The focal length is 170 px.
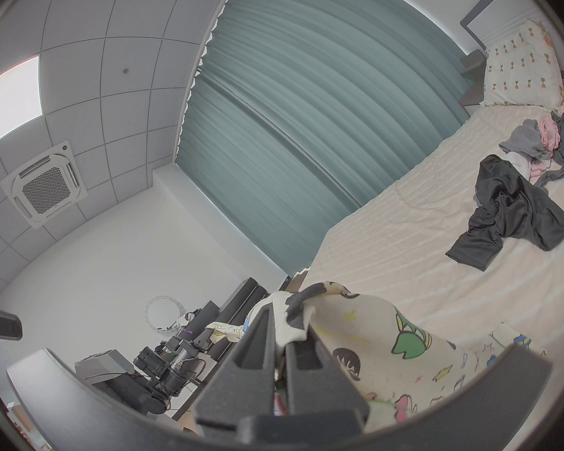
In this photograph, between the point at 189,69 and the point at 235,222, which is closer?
the point at 189,69

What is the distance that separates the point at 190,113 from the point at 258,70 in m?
1.26

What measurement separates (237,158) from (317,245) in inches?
58.43

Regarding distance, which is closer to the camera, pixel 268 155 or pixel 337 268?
pixel 337 268

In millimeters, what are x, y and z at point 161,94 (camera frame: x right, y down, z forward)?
(-1469, -1583, 1417)

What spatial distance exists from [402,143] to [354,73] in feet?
2.24

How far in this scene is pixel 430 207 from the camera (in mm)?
593

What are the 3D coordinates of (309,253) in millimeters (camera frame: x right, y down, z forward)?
(375, 384, 2271)

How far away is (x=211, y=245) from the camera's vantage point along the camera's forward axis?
249.1 cm

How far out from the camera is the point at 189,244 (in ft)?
8.10

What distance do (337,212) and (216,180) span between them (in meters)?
1.75

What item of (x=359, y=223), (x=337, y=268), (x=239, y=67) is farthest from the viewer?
(x=239, y=67)

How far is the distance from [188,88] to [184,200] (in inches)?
64.96

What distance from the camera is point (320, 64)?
1045mm

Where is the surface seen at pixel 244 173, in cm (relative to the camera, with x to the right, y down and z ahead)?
(-47.2, -64.9, 204.7)

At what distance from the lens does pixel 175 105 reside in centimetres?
173.4

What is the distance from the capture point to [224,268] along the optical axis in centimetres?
259.9

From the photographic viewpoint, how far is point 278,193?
77.75 inches

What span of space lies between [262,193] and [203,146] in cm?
112.6

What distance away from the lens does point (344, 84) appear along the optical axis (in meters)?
1.07

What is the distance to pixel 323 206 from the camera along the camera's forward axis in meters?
1.78

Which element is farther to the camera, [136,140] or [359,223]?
[136,140]

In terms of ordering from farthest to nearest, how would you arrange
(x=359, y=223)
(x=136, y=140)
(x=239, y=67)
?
(x=136, y=140) > (x=239, y=67) > (x=359, y=223)
